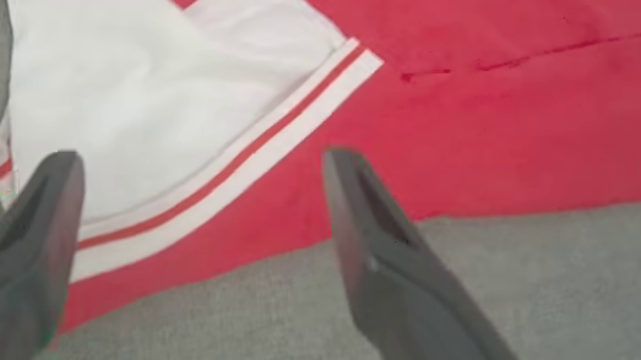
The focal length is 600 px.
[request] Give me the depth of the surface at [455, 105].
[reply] I'd say 270 mm.
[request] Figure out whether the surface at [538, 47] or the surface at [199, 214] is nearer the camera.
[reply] The surface at [199, 214], I think.
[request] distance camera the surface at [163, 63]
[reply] It's 218 mm away.
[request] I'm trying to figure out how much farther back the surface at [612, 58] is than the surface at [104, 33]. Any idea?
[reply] Approximately 115 mm.
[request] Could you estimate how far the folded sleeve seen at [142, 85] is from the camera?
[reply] Maybe 214 mm.
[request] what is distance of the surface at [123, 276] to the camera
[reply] 192 mm or so.
